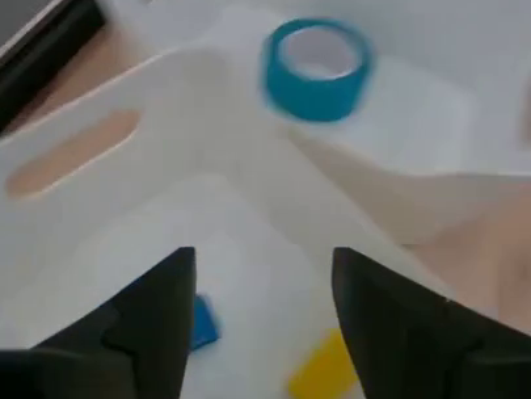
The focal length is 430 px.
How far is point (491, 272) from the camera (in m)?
0.211
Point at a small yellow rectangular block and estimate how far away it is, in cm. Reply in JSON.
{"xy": [323, 378], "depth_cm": 16.5}
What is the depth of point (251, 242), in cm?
20.9
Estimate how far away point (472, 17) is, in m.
0.228
